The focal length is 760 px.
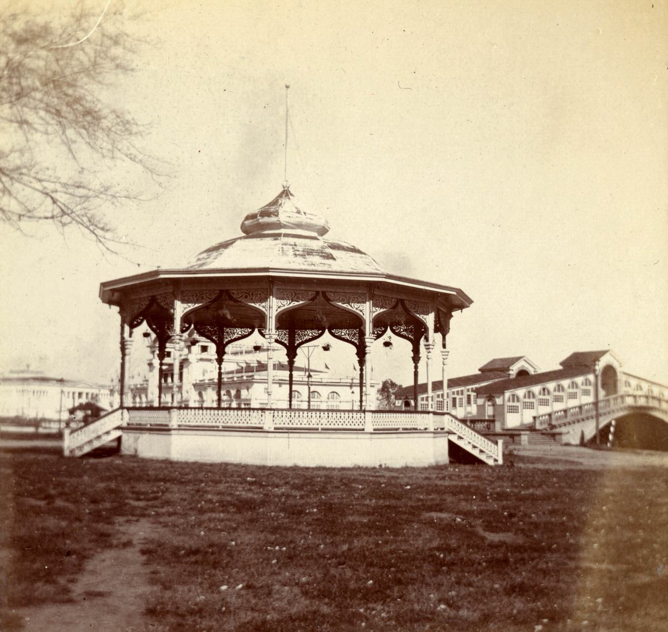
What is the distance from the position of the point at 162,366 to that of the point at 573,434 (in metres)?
39.7

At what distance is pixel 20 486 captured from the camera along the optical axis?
14867 millimetres

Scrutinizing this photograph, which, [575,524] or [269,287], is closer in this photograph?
[575,524]

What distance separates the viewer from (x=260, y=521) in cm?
1329

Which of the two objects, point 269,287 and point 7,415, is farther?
point 269,287

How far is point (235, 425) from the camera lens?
24.0 metres

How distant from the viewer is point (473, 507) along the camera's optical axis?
1544 centimetres

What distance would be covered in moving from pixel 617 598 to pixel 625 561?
181cm

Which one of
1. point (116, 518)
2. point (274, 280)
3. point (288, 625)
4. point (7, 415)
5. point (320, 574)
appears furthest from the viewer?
point (274, 280)

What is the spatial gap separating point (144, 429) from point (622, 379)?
6174cm

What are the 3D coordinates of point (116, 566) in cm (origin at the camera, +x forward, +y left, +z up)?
(1036, 298, -342)

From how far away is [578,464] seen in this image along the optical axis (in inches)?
1093

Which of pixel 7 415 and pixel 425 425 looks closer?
pixel 7 415

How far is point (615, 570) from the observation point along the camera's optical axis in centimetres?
1106

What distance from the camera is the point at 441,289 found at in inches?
1046

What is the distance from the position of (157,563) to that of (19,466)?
10247mm

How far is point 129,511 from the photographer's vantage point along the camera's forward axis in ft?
45.1

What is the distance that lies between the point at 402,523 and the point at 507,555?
2.59 metres

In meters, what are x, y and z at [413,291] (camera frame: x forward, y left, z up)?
(26.48, -2.79, 0.85)

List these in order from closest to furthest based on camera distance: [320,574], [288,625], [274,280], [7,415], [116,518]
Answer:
1. [288,625]
2. [320,574]
3. [116,518]
4. [7,415]
5. [274,280]

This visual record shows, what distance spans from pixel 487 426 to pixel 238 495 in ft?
138

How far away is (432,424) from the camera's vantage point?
26078 mm

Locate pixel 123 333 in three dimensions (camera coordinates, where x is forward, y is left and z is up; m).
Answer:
(28.09, 7.79, -0.65)
